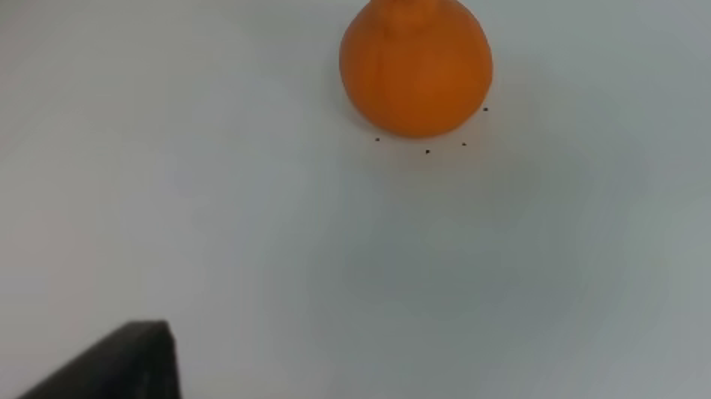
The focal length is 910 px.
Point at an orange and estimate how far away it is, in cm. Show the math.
Pixel: (414, 65)
Edges: (355, 18), (478, 110)
Size in the image = sqrt((478 - 355)**2 + (110 - 18)**2) = 154 px
Actual size ~ 8.2 cm
Distance = focal length * actual size / size in the image = 910 * 8.2 / 154 = 48.5 cm
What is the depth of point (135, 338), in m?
0.109
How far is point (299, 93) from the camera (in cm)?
53.7
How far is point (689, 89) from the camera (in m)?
0.550
